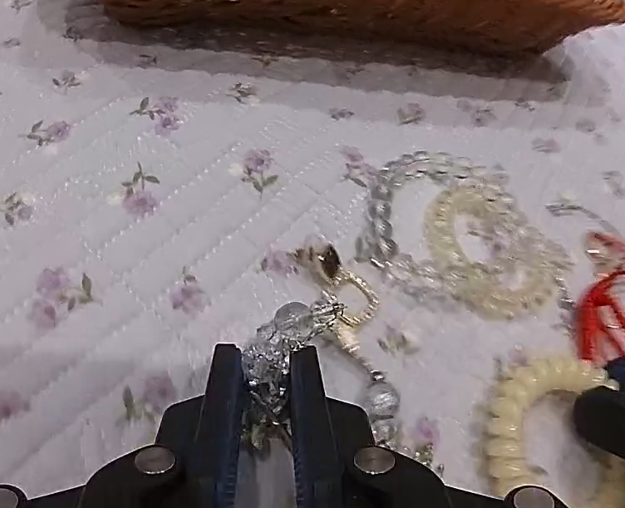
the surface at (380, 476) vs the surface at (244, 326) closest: The surface at (380, 476).
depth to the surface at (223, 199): 0.155m.
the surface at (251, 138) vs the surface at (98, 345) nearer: The surface at (98, 345).
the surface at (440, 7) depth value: 0.205m.
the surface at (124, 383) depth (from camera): 0.117m.
